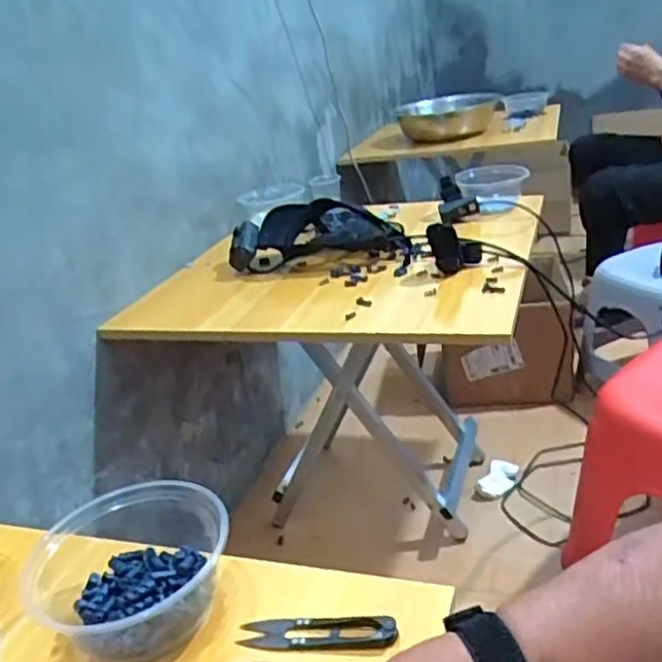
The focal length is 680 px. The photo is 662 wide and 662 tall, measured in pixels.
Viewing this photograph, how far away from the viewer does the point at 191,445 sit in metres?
1.187

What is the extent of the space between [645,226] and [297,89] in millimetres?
900

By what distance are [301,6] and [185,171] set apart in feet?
1.810

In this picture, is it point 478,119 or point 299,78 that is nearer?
point 299,78

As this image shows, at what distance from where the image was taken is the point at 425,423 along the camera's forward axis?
5.034ft

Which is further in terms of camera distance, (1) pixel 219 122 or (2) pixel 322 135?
(2) pixel 322 135

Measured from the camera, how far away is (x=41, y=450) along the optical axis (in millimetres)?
899

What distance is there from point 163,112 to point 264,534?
30.57 inches

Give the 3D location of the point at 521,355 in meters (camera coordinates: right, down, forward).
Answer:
(0.408, 0.052, 1.453)

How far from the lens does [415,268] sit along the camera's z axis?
1.022 metres

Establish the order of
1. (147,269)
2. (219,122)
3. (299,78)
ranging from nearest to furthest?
1. (147,269)
2. (219,122)
3. (299,78)

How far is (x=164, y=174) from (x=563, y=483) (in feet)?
3.008

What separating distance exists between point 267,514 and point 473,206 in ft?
2.287

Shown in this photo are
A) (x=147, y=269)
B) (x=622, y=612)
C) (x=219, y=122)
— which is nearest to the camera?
(x=622, y=612)

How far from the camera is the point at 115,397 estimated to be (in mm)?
1031

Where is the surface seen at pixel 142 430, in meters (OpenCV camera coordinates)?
(-0.297, 0.156, 1.071)

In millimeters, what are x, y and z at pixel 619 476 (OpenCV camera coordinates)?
(398, 201, 937)

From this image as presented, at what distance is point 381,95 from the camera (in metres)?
1.975

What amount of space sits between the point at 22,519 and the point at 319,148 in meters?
1.140

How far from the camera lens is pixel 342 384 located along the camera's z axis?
1.103 m

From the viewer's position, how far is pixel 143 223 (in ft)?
3.497

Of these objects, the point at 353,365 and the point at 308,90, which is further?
the point at 308,90

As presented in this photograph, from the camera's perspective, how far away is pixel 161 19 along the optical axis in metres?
1.109
